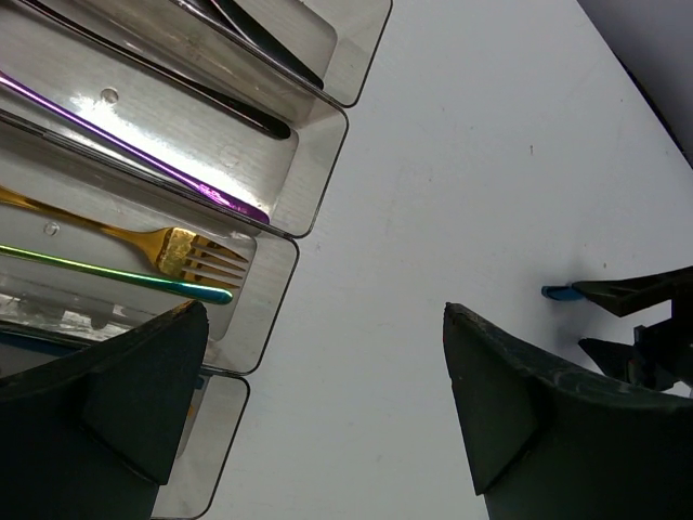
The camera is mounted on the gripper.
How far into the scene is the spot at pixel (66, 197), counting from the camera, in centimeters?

It's 22.5 centimeters away.

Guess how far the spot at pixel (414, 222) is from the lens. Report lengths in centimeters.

It's 35.5 centimeters away.

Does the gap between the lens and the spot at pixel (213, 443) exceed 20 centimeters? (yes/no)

Yes

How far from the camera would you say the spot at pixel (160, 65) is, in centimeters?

It's about 24.1 centimeters away.

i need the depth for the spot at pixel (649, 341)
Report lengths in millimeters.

It's about 397 millimeters away.

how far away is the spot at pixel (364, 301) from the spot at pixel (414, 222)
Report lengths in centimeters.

Roughly 7.9 centimeters in a straight line.

